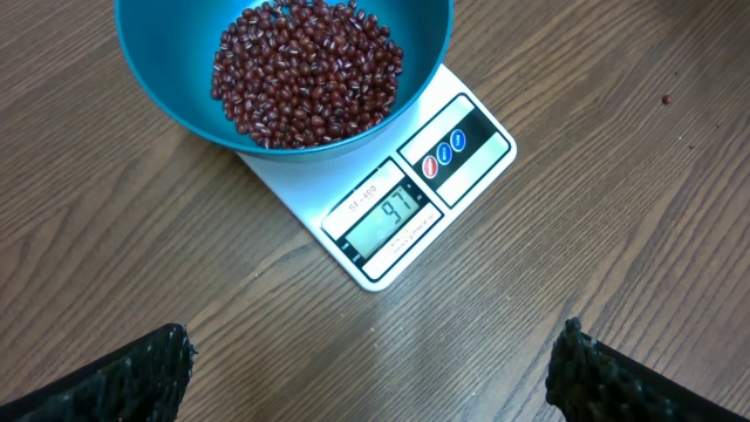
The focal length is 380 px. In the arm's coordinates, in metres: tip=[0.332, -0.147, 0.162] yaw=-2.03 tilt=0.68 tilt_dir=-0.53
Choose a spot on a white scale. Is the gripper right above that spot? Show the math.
White scale: pixel (376, 199)
Going straight down, the gripper lands at: (361, 315)
Offset right in the image: about 0.009 m
Offset up in the image: about 0.077 m
Image right, in the arm's axes = (cos(yaw), sin(yaw)) = (cos(-2.03), sin(-2.03)) = (-0.443, -0.896)
Image up, in the arm's axes = (-sin(yaw), cos(yaw)) = (0.896, -0.443)
Move = offset right * image right + offset up * image up = 0.009 * (-0.443, -0.896) + 0.077 * (0.896, -0.443) = (0.065, -0.042) m
New position = tip + move = (0.332, -0.147) + (0.065, -0.042) = (0.397, -0.189) m
Length of the move = sqrt(0.065^2 + (-0.042)^2) = 0.077 m
Lined up (within 0.02 m)? 0.077 >= 0.02, so no
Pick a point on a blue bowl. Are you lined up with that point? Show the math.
Blue bowl: pixel (170, 29)
Going straight down, the gripper lands at: (361, 315)
Offset right in the image: about -0.112 m
Offset up in the image: about 0.159 m
Image right, in the arm's axes = (cos(yaw), sin(yaw)) = (cos(-2.03), sin(-2.03)) = (-0.443, -0.896)
Image up, in the arm's axes = (-sin(yaw), cos(yaw)) = (0.896, -0.443)
Move = offset right * image right + offset up * image up = -0.112 * (-0.443, -0.896) + 0.159 * (0.896, -0.443) = (0.192, 0.030) m
New position = tip + move = (0.332, -0.147) + (0.192, 0.030) = (0.524, -0.117) m
Length of the move = sqrt(0.192^2 + 0.030^2) = 0.194 m
Lined up (within 0.02 m)? 0.194 >= 0.02, so no
